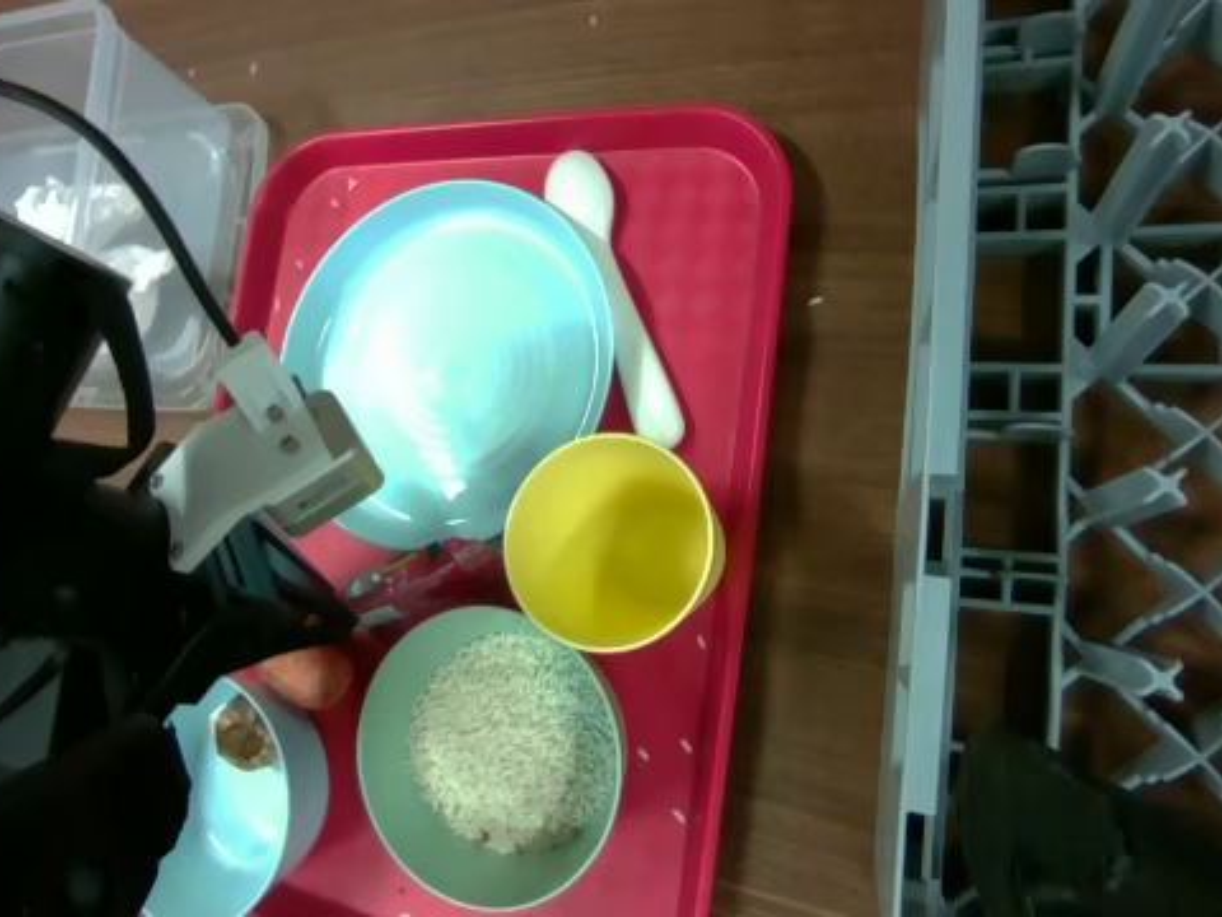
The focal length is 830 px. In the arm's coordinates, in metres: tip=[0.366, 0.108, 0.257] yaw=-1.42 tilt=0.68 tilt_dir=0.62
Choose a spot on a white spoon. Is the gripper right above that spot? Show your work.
White spoon: at (576, 182)
Going straight down, the gripper lands at: (785, 645)
Error right in the image ≈ -0.089 m
Error up in the image ≈ 0.215 m
Image right, in the arm's axes = (cos(yaw), sin(yaw)) = (cos(-1.42), sin(-1.42)) = (0.150, -0.989)
Image up, in the arm's axes = (-sin(yaw), cos(yaw)) = (0.989, 0.150)
Move = error right · image right + error up · image up = -0.089 · (0.150, -0.989) + 0.215 · (0.989, 0.150) = (0.199, 0.120) m
Target = tip + move = (0.366, 0.108) + (0.199, 0.120) = (0.565, 0.228) m
Length of the move = √(0.199² + 0.120²) = 0.232 m
Lined up (within 0.02 m)? 0.232 ≥ 0.02, so no
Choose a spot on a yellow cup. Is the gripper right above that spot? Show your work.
Yellow cup: at (614, 538)
Going straight down, the gripper lands at: (785, 645)
Error right in the image ≈ -0.070 m
Error up in the image ≈ 0.044 m
Image right, in the arm's axes = (cos(yaw), sin(yaw)) = (cos(-1.42), sin(-1.42)) = (0.150, -0.989)
Image up, in the arm's axes = (-sin(yaw), cos(yaw)) = (0.989, 0.150)
Move = error right · image right + error up · image up = -0.070 · (0.150, -0.989) + 0.044 · (0.989, 0.150) = (0.033, 0.076) m
Target = tip + move = (0.366, 0.108) + (0.033, 0.076) = (0.399, 0.184) m
Length of the move = √(0.033² + 0.076²) = 0.083 m
Lined up (within 0.02 m)? 0.083 ≥ 0.02, so no
